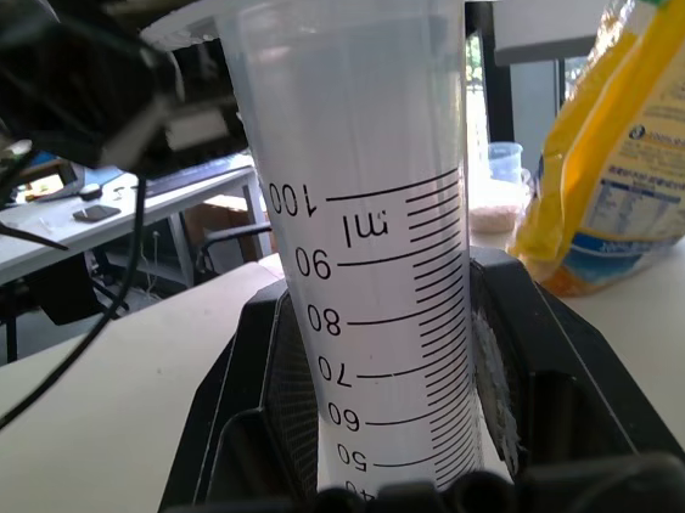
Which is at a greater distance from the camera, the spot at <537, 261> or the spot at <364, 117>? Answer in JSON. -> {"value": "spot at <537, 261>"}
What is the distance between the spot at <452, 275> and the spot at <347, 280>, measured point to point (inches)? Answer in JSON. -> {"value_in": 0.7}
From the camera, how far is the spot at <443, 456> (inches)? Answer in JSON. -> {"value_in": 3.5}
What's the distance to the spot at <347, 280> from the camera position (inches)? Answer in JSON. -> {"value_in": 2.8}
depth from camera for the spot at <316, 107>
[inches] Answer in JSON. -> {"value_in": 2.5}
